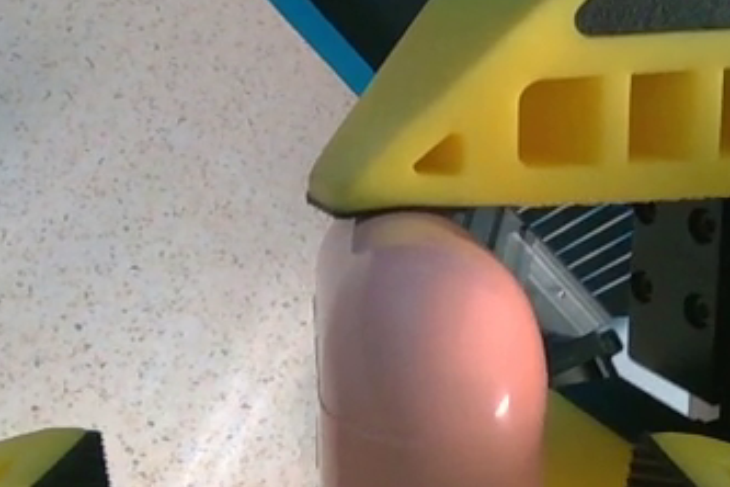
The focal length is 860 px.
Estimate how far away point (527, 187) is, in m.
0.098
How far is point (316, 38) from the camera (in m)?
0.710
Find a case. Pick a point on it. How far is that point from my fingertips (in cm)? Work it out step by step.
Where the fingertips would meet: at (366, 474), depth ≈ 9.3 cm
Case: at (426, 448), depth ≈ 7.1 cm
Ahead = object depth - fingertip depth = 7.1 - 9.3 = -2.2 cm
Right of the fingertips ≈ 0.5 cm
Down from the fingertips ≈ -1.0 cm
Straight-line distance = √(ahead² + right² + down²) = √((-2.2)² + 0.5² + (-1.0)²) = 2.5 cm
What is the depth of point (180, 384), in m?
0.429
